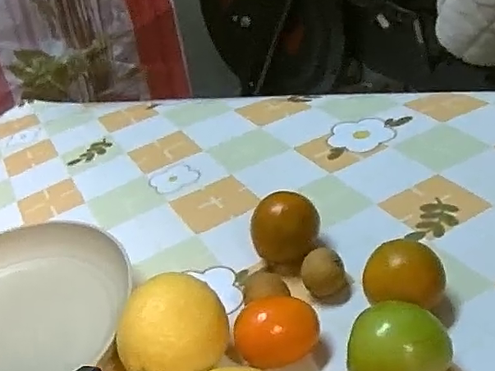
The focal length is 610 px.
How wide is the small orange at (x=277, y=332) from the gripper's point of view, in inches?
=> 1.7 in
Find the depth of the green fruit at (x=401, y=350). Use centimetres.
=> 26.8 cm
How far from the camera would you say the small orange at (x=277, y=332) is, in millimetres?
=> 304 mm
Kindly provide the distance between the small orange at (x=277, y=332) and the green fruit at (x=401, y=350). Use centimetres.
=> 6.7 cm
